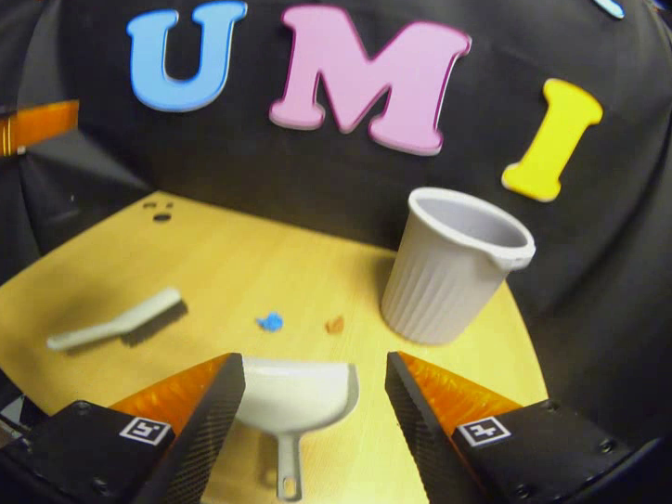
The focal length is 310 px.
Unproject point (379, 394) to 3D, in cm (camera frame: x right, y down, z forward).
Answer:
(6.8, 24.7, 40.2)

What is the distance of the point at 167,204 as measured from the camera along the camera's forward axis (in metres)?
0.80

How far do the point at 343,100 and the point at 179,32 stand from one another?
41.8cm

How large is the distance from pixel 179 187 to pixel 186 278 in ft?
1.15

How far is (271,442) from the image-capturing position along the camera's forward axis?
30.2cm

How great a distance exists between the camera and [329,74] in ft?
1.54

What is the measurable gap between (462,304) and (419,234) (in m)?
0.14

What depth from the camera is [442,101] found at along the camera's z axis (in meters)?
0.47

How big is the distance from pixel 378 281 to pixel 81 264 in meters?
0.69

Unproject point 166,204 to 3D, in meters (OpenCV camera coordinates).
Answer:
(-0.523, -0.159, 0.801)

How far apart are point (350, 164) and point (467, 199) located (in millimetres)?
256

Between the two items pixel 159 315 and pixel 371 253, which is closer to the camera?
pixel 159 315

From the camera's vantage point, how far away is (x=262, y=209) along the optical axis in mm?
739

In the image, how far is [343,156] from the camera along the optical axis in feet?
1.95

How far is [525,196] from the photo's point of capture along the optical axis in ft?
1.82

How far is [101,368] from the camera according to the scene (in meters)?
0.32

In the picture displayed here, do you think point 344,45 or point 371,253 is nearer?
point 344,45

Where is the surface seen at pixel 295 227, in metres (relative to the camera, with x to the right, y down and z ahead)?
(-0.107, -0.072, 0.781)

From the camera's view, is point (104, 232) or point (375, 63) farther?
point (104, 232)

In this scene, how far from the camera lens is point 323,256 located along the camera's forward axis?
2.344ft

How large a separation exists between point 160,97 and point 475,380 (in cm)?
94.9
